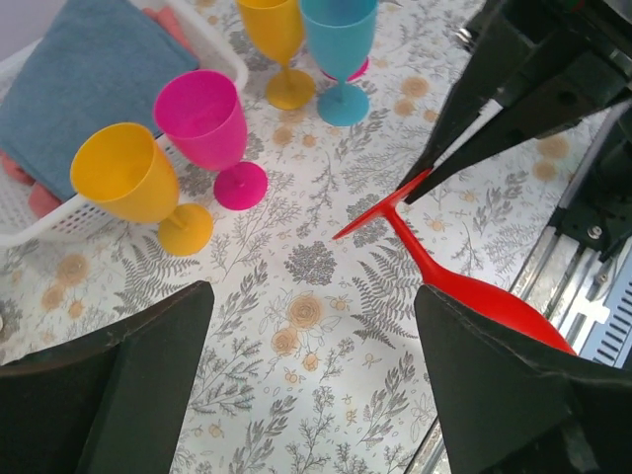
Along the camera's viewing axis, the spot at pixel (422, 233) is 475 mm out.
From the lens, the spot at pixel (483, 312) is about 222 mm away.
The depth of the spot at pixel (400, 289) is 452 mm.
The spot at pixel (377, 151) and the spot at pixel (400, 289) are 193 mm apart.
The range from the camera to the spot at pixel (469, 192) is 489 mm.
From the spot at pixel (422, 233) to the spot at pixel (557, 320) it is 177 mm.
